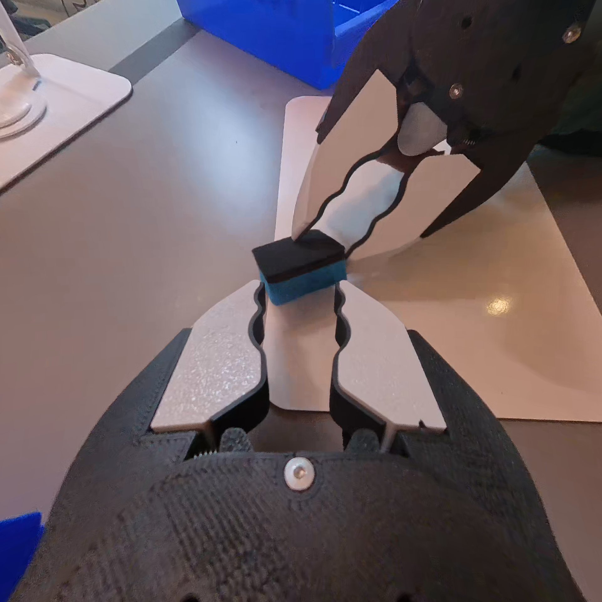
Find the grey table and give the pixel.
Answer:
(130, 228)

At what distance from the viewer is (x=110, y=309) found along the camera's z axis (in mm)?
177

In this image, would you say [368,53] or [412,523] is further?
[368,53]

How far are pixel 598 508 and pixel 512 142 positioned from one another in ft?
0.625

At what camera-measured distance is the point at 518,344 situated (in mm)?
166

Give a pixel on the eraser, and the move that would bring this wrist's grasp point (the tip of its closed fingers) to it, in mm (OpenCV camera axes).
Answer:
[298,260], offset (-1, -15, 2)

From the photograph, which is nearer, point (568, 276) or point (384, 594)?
point (384, 594)

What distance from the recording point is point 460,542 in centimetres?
4.2

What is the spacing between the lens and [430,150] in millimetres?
159

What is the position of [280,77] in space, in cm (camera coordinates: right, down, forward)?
(-2.5, -26.7, 30.1)

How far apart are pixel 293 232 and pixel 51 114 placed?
0.311 metres

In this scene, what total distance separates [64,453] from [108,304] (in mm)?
91

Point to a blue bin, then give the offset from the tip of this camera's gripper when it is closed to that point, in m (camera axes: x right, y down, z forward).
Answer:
(277, 39), offset (-0.026, -0.281, 0.135)

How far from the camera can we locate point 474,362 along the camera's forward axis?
0.161 metres

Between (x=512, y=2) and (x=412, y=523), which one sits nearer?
(x=412, y=523)

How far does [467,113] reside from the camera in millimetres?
117

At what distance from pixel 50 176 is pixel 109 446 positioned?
293mm

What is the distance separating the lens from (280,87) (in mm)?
292

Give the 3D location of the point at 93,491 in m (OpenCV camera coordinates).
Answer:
(-0.041, 0.038, 0.050)

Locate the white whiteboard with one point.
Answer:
(456, 309)

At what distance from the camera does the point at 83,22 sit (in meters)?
0.358
